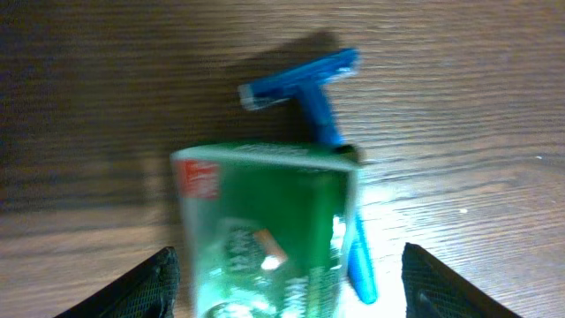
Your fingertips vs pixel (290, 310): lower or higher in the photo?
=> Higher.
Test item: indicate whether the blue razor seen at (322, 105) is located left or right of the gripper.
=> Right.
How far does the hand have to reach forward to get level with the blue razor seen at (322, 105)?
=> Approx. 3.1 cm.
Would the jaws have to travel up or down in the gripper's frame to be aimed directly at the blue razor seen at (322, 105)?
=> Up.
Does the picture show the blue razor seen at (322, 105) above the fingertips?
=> Yes.
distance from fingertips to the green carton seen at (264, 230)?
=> Approx. 1.8 cm.
